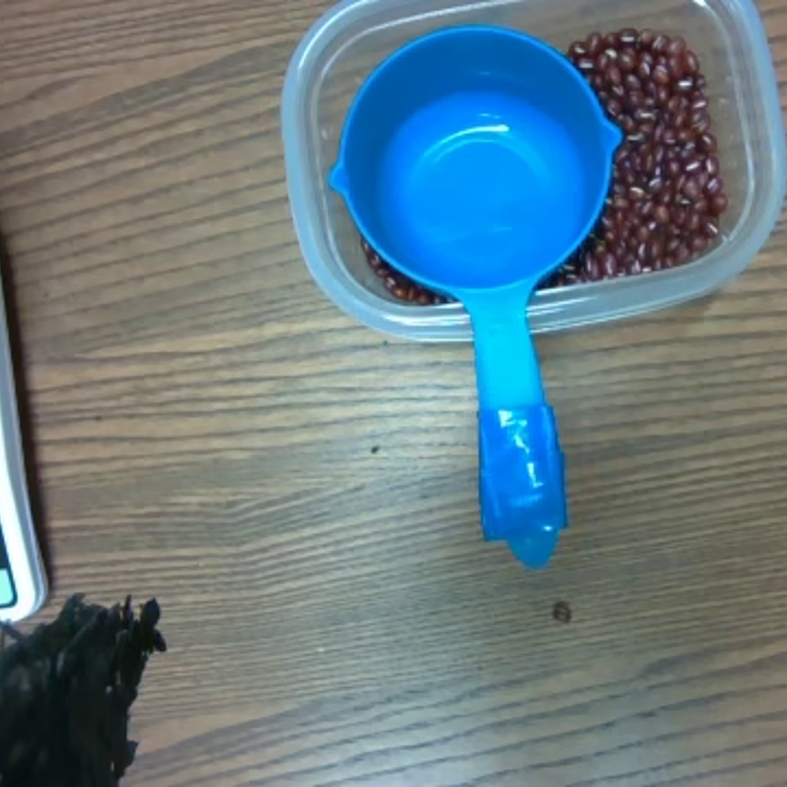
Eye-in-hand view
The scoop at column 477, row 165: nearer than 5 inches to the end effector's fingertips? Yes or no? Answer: No
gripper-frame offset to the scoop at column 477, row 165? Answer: 0.2 inches to the left, 1.5 inches up and 8.1 inches forward
